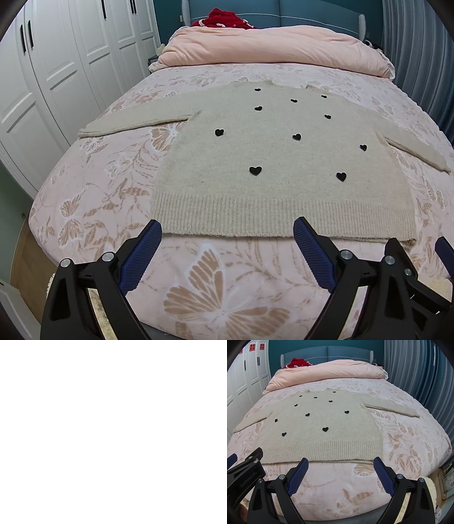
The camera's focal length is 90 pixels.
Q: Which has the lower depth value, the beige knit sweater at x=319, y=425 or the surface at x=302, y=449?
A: surface at x=302, y=449
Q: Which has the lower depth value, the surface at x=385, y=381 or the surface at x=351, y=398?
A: surface at x=351, y=398
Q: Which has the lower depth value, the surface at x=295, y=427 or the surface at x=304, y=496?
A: surface at x=304, y=496
